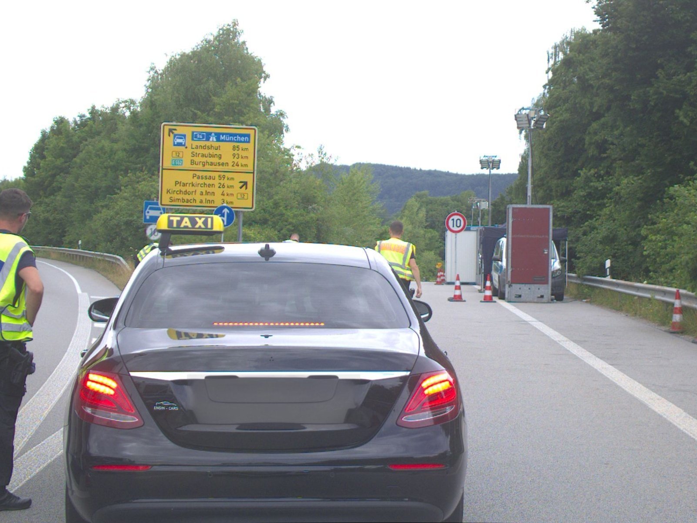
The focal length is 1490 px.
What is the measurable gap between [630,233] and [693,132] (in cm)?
452

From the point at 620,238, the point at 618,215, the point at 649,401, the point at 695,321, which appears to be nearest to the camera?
the point at 649,401

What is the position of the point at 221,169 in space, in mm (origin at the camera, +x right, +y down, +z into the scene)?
(-4397, -3172, 51902)

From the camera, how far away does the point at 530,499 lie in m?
8.70

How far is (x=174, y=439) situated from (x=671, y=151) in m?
37.2

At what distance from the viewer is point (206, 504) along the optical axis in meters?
6.06

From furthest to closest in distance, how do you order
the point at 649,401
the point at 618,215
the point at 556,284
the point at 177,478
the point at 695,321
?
the point at 618,215, the point at 556,284, the point at 695,321, the point at 649,401, the point at 177,478

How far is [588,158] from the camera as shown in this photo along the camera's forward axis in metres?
60.6

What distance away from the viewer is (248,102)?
79878 millimetres

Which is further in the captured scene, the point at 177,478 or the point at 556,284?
the point at 556,284

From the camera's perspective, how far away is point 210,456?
235 inches

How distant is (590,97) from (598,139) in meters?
1.77

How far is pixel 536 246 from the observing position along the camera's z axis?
41290mm

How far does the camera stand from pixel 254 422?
6.10 m

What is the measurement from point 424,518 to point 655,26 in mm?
37250

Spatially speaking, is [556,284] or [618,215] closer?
[556,284]

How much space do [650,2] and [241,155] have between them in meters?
16.2

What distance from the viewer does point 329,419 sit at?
6.23 metres

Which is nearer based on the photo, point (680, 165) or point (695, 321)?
point (695, 321)

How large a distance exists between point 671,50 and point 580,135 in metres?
17.9

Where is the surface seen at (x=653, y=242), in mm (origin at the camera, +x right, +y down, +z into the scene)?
(9326, -570, 45549)

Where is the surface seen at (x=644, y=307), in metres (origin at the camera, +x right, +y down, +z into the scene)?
(6.89, 1.07, 34.66)

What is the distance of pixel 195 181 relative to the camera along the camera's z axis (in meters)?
51.8
